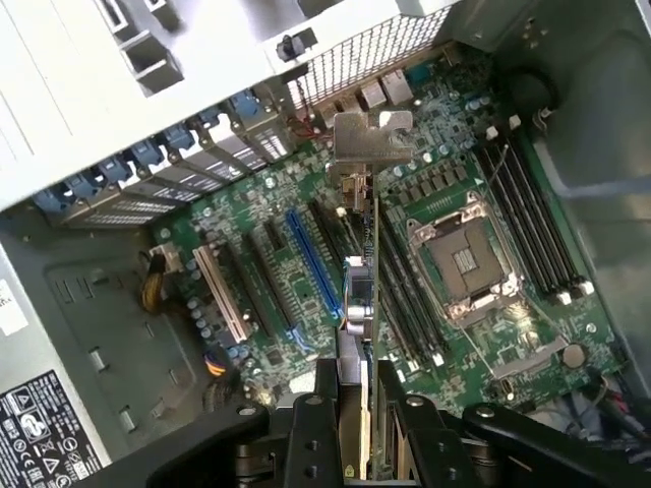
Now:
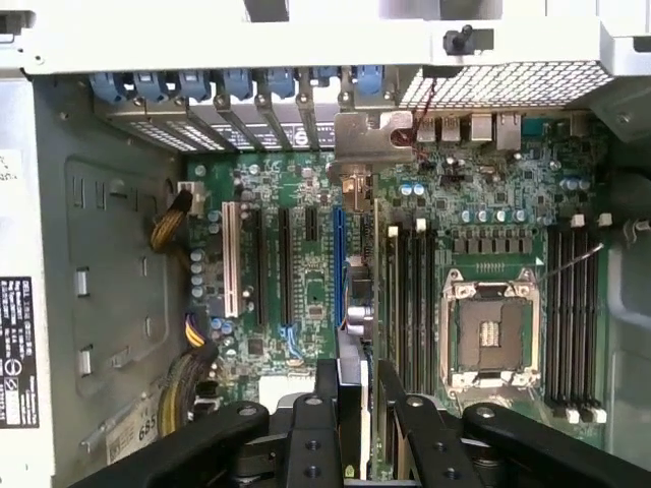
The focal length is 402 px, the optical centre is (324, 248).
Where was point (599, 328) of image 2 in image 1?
[556, 214]
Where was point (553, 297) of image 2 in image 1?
[504, 205]
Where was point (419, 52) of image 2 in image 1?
[263, 69]
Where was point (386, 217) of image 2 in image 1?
[332, 202]
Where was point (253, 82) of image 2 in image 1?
[160, 147]
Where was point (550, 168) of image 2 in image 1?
[451, 99]
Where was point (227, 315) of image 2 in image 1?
[238, 341]
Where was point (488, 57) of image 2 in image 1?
[318, 48]
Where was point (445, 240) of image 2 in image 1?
[390, 199]
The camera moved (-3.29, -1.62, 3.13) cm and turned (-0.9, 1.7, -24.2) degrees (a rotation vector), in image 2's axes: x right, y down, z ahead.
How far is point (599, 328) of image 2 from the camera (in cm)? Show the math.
Match in image 1: (556, 214)
Lens distortion: small
Without the rotation = (556, 214) rotated by (0.9, -1.7, 24.2) degrees = (536, 302)
Shift in x = 536 - 599 = -63 px
Pixels from centre = 536 - 324 = 212 px
Depth = (focal length · move right - pixels from centre · move ahead) / shift = (402 · (-3.29) - 212 · 3.13) / (-63) = (-1322.58 - 663.56) / (-63) = -1986.14 / (-63) = 31.5 cm
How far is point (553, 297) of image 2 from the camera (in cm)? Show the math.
Match in image 1: (504, 205)
Lens distortion: small
Without the rotation = (504, 205) rotated by (0.9, -1.7, 24.2) degrees = (493, 274)
Shift in x = 493 - 553 = -60 px
Pixels from centre = 493 - 324 = 169 px
Depth = (focal length · move right - pixels from centre · move ahead) / shift = (402 · (-3.29) - 169 · 3.13) / (-60) = (-1322.58 - 528.97) / (-60) = -1851.55 / (-60) = 30.9 cm
